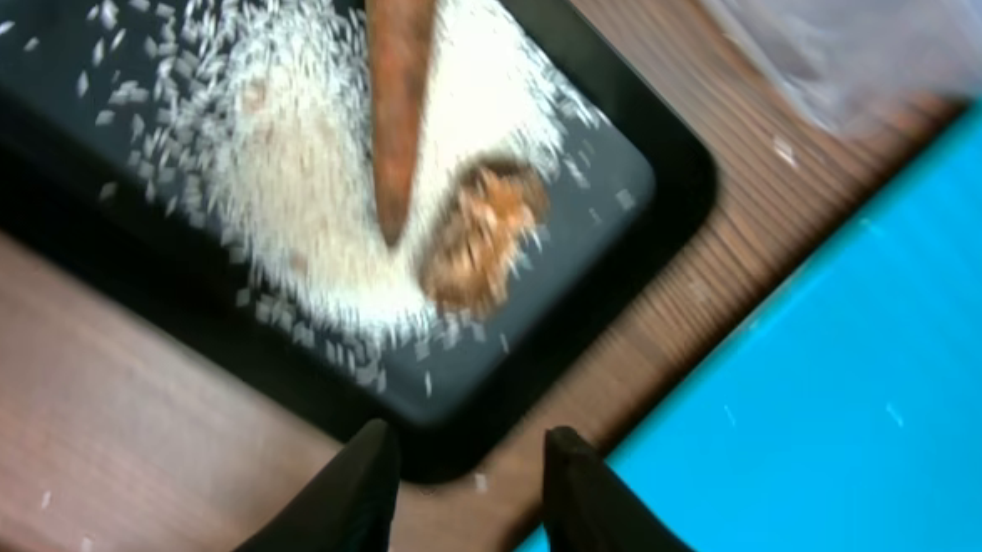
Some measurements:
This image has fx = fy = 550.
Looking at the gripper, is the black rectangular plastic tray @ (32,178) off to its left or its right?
Left.
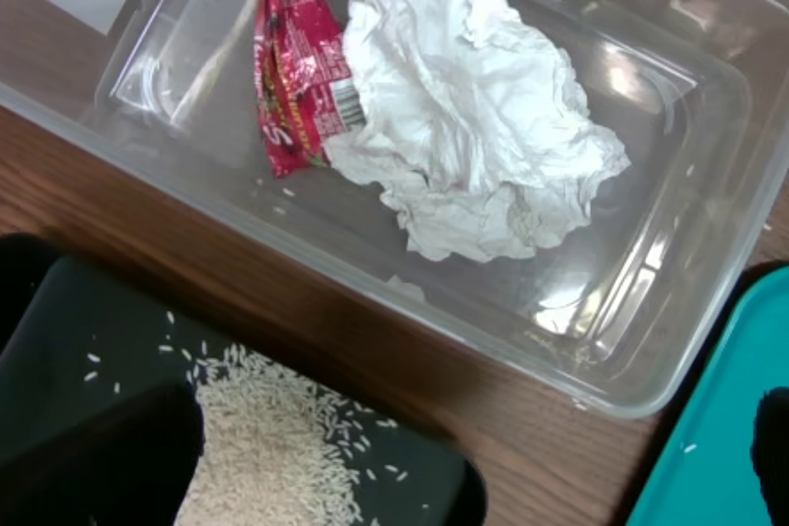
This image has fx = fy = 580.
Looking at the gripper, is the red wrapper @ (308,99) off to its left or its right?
Left.
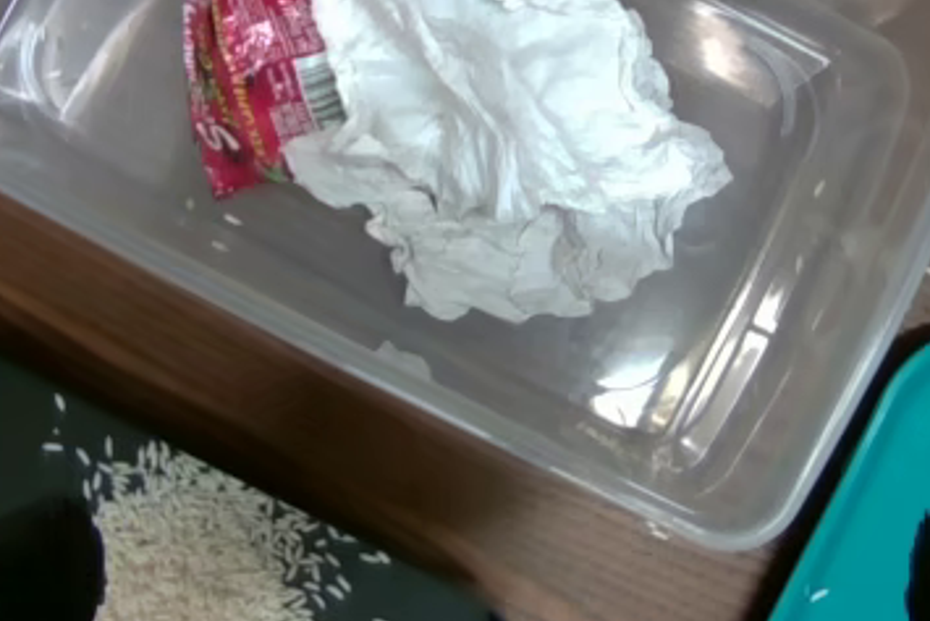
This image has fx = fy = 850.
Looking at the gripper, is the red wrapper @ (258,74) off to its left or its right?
Left.
